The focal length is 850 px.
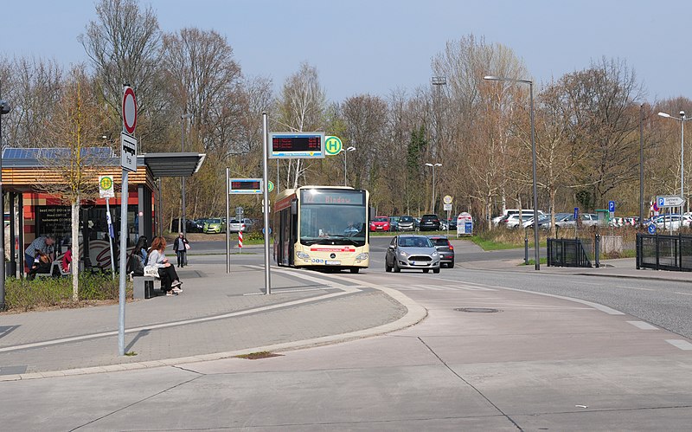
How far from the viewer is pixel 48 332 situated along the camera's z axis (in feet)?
43.1

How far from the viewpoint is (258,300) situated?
16906 millimetres

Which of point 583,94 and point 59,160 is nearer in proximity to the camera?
point 59,160

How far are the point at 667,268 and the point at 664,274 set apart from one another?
3140mm

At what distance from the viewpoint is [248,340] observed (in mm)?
11594

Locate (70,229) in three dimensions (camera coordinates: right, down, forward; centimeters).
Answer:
(-855, 43, 2639)

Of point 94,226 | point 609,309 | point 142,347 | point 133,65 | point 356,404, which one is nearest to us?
point 356,404

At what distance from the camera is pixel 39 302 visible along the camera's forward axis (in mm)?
17125

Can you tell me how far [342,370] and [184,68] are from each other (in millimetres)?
65115

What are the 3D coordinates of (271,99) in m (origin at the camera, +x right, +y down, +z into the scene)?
(-6.96, -10.87, 79.19)

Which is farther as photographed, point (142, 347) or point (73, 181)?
point (73, 181)

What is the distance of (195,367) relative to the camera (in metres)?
9.83

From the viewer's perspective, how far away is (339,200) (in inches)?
1180

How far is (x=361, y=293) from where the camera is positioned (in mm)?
17578

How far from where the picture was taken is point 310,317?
14000 millimetres

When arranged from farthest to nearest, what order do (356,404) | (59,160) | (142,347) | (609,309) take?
(59,160)
(609,309)
(142,347)
(356,404)

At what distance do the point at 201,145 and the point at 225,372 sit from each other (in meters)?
61.9

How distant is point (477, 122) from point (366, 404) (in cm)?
6688

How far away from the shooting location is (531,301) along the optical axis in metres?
17.4

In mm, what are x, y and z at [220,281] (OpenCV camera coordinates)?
(-3553, 1856, 24016)

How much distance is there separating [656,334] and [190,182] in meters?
58.8

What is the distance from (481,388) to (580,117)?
5964 centimetres

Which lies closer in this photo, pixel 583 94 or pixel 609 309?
pixel 609 309
